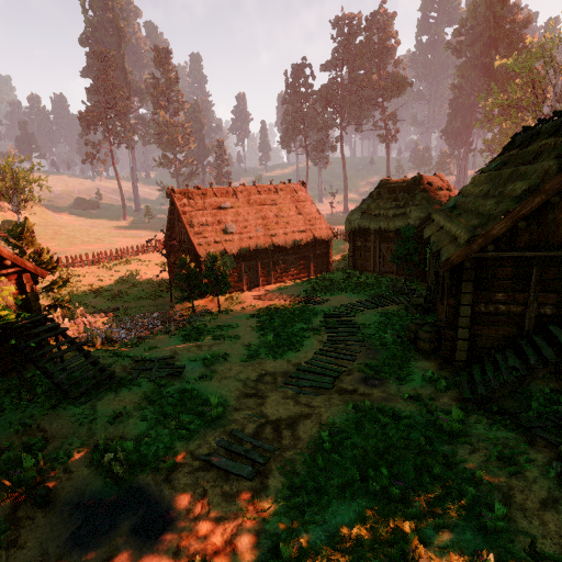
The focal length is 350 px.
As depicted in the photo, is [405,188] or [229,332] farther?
[405,188]

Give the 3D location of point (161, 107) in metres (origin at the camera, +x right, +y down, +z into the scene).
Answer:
(-23.79, -34.19, 70.87)

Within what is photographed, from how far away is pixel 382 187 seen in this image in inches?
1021

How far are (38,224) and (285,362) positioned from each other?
5623cm

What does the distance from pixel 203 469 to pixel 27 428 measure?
539cm

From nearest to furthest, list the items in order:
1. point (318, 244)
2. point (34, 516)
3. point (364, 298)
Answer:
point (34, 516)
point (364, 298)
point (318, 244)

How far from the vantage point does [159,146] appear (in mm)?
76910

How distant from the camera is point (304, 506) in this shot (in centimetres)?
631

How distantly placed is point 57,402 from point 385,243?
862 inches

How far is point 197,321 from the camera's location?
19.6 m

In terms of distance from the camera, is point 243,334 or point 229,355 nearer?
point 229,355

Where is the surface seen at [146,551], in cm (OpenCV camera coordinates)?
(-229, 461, 554)

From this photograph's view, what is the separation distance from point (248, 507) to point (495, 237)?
31.3ft

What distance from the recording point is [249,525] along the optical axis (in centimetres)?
597

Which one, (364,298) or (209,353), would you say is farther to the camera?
(364,298)

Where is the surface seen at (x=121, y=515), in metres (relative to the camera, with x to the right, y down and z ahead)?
(-3.08, 4.52, 6.28)

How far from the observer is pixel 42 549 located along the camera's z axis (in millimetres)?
5626

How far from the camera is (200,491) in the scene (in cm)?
676

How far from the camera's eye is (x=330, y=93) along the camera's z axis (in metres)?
67.7

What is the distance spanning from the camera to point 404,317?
651 inches

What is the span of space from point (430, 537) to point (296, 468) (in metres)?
2.68

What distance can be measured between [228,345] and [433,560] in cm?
1033

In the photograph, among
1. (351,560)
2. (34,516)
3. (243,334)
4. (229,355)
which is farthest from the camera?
(243,334)
